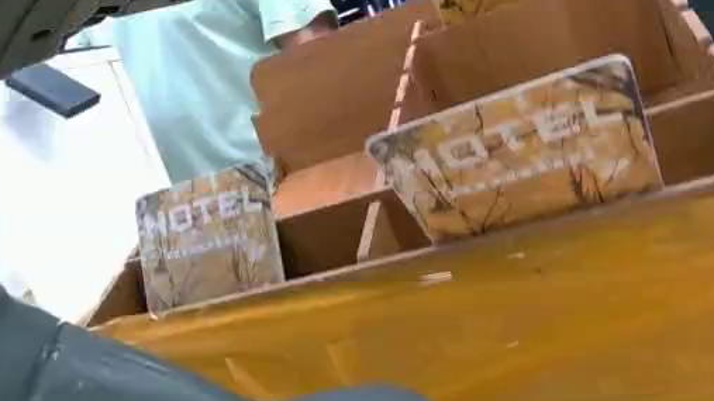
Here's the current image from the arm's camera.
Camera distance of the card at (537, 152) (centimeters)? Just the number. 13
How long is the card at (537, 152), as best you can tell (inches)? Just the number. 2
